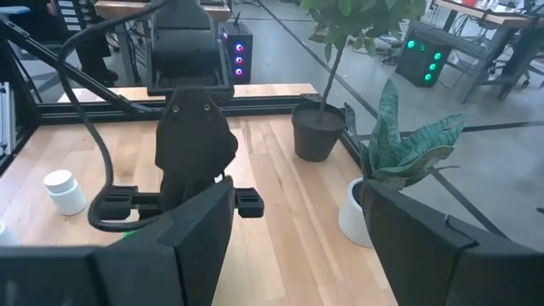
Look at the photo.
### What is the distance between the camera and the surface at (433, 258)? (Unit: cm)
6.6 centimetres.

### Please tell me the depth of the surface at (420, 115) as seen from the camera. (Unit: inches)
104.2 inches.

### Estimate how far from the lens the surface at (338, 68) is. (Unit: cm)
343.7 centimetres.

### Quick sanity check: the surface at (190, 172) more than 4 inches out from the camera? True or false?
True.

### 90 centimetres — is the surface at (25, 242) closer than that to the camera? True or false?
True.

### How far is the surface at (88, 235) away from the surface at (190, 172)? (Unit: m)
0.325 metres.

